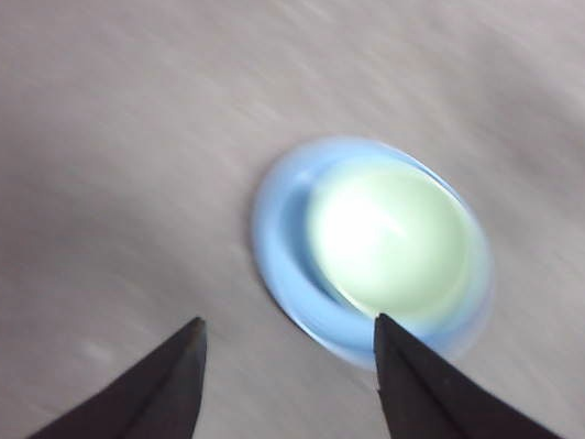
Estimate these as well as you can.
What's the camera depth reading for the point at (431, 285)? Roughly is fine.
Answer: 0.44 m
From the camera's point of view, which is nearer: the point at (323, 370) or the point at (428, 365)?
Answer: The point at (428, 365)
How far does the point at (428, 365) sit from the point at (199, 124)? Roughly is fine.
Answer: 0.39 m
